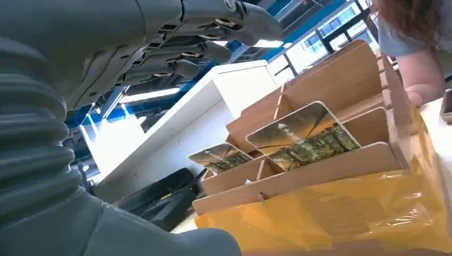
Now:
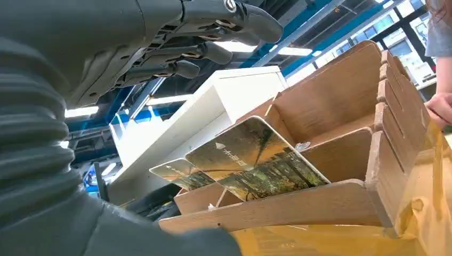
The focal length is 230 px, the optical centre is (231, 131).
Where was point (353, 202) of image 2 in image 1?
[380, 157]
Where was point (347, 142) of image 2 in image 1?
[366, 119]
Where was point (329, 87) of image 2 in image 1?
[331, 78]
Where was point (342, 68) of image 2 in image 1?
[343, 63]
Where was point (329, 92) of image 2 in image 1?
[331, 82]
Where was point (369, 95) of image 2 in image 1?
[364, 84]
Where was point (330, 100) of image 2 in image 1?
[332, 89]
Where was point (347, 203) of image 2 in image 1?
[376, 158]
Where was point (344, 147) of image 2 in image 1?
[364, 122]
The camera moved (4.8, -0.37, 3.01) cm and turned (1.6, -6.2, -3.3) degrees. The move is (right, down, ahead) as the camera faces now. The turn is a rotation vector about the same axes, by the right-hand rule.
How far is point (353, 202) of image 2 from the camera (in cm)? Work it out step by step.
Match in image 1: (380, 157)
Lens distortion: small
Corrected for the turn = (380, 157) rotated by (-1.6, 6.2, 3.3) degrees = (417, 176)
Disparity in x = 417 - 353 = 64 px
Pixels from centre = 417 - 231 = 186 px
Depth = (focal length * move right - pixels from centre * move ahead) / disparity = (230 * 4.8 - 186 * 3.01) / 64 = (1104 - 559.86) / 64 = 544.14 / 64 = 8.5 cm
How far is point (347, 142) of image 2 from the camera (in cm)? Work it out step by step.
Match in image 1: (366, 119)
Lens distortion: small
Corrected for the turn = (366, 119) rotated by (-1.6, 6.2, 3.3) degrees = (402, 134)
Disparity in x = 402 - 347 = 55 px
Pixels from centre = 402 - 231 = 171 px
Depth = (focal length * move right - pixels from centre * move ahead) / disparity = (230 * 4.8 - 171 * 3.01) / 55 = (1104 - 514.71) / 55 = 589.29 / 55 = 10.7 cm
